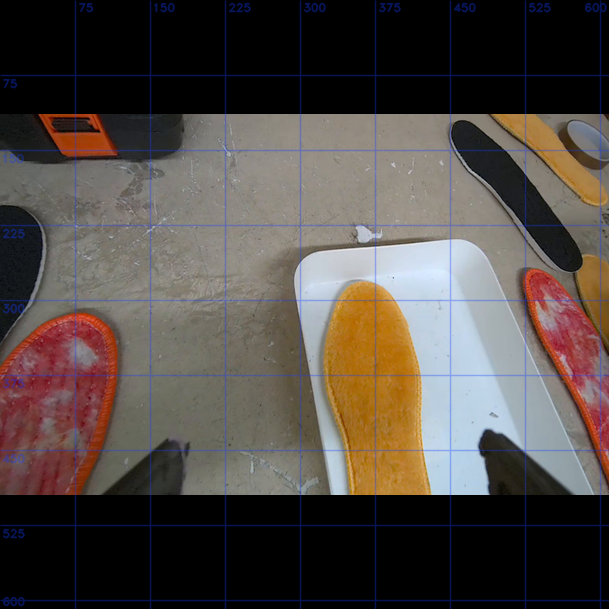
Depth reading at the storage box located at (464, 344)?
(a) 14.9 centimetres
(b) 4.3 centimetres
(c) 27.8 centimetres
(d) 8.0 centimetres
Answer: (c)
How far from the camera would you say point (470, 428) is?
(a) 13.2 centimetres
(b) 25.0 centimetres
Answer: (b)
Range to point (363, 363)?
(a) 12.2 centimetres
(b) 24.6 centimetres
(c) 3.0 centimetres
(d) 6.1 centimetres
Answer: (b)
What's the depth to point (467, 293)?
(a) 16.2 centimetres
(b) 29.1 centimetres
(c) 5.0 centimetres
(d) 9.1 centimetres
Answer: (b)
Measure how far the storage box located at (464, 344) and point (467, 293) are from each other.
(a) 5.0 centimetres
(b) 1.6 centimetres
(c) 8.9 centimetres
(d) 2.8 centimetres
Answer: (a)
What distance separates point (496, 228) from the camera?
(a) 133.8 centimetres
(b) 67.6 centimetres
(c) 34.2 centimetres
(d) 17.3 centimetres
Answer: (c)
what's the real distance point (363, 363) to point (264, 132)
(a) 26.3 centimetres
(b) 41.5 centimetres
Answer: (a)
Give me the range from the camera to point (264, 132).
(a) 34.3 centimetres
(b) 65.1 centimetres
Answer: (a)
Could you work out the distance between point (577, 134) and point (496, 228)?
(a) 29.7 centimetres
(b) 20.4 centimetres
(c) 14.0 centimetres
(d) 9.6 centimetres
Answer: (a)
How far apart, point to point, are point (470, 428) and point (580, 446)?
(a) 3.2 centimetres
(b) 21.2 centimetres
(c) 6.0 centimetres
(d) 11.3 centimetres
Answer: (d)
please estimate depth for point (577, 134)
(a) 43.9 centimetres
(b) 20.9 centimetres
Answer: (a)
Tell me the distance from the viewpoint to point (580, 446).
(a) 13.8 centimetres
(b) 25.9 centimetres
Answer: (b)
